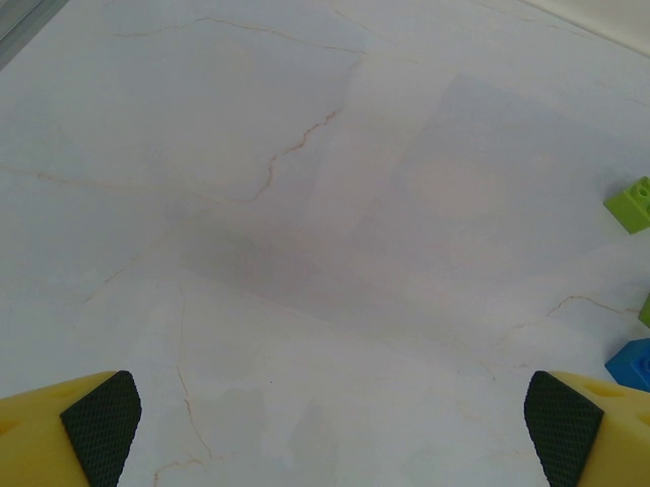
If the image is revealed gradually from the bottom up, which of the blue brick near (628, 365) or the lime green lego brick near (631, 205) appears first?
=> the blue brick
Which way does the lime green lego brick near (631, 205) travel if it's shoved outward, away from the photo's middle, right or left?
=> right
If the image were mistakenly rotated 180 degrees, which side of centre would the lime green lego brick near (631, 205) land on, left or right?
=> left
